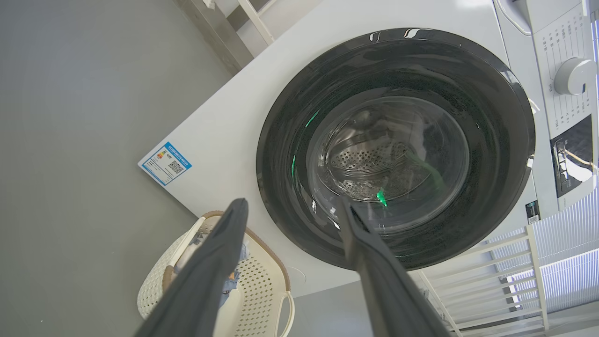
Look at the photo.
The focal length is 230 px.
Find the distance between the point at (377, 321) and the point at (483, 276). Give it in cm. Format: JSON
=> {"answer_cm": 219.2}
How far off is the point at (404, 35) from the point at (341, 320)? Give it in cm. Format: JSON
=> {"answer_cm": 103.9}
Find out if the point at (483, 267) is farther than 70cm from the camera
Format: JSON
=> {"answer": true}
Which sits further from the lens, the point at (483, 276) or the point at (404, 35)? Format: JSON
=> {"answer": "point at (483, 276)"}
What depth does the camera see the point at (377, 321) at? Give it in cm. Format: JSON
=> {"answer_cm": 6.7}
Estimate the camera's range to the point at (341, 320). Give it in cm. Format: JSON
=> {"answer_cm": 94.3}
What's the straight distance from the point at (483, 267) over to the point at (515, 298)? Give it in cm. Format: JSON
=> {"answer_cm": 55.1}
